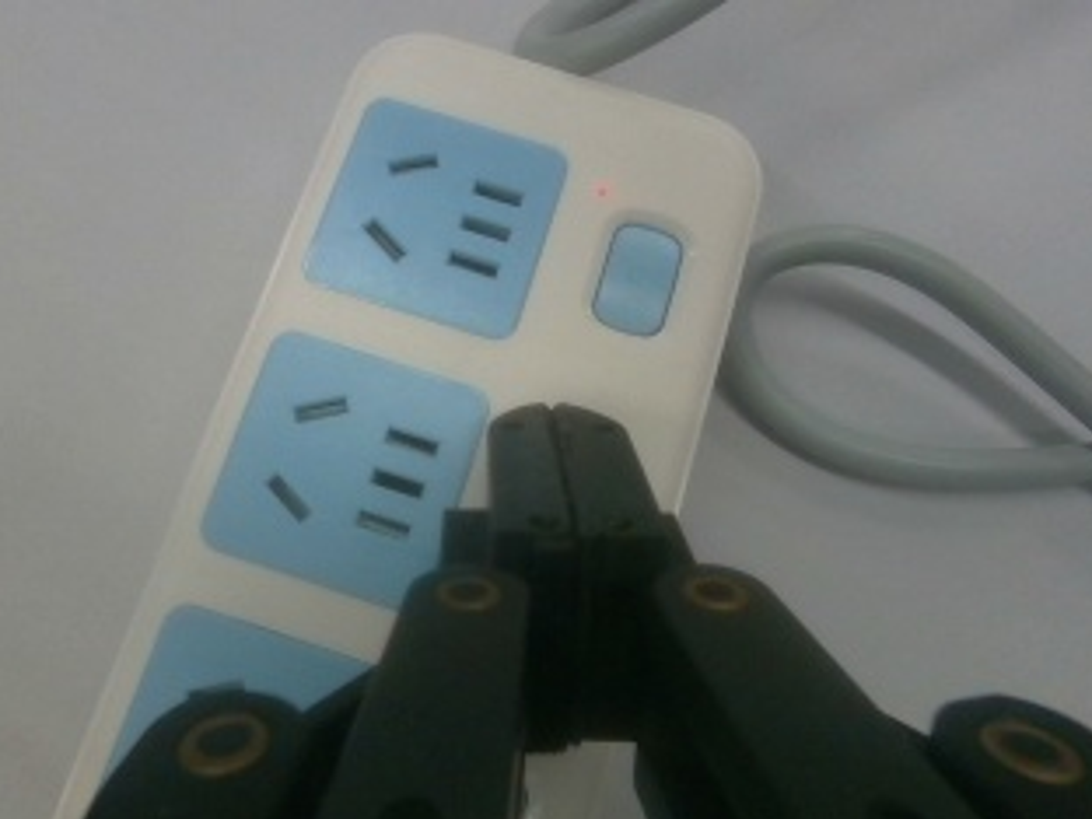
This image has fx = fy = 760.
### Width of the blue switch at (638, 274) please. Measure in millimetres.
Around 12 mm across.

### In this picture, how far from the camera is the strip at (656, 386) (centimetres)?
Depth: 11.6 cm.

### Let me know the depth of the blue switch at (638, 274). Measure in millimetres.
Around 119 mm.

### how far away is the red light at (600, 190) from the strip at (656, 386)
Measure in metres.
I get 0.033 m.

